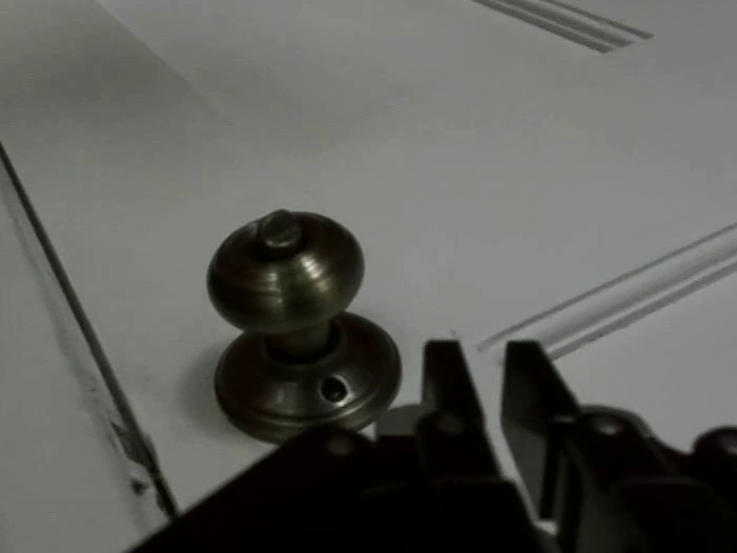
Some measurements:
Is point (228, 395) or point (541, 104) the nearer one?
point (228, 395)
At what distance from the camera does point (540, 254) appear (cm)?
35.3 centimetres
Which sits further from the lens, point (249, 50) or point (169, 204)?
point (249, 50)
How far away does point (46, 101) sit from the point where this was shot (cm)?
53.5 centimetres
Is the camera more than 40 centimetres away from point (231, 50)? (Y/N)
Y
